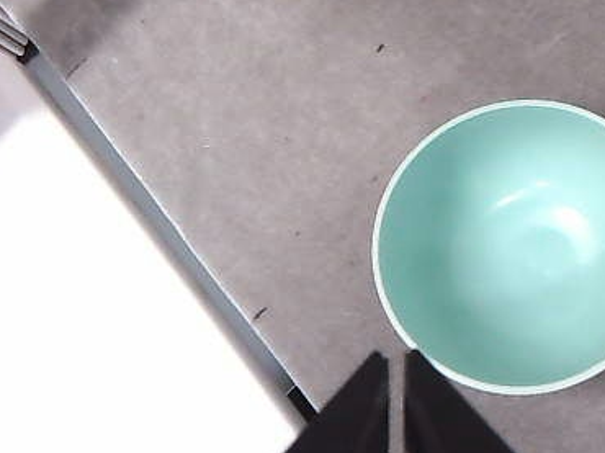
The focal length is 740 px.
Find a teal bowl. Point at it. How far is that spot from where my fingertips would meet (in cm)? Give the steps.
Where the fingertips would meet: at (398, 376), depth ≈ 12.3 cm
Teal bowl: at (527, 234), depth ≈ 34.5 cm
Forward = object depth - fingertip depth = 34.5 - 12.3 = 22.2 cm
Right of the fingertips ≈ 6.2 cm
Down from the fingertips ≈ -1.3 cm
Total distance = sqrt(forward^2 + right^2 + down^2) = sqrt(22.2^2 + 6.2^2 + (-1.3)^2) = 23.1 cm
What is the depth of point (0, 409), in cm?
41.0
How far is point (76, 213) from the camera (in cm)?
43.8
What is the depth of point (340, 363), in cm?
35.7
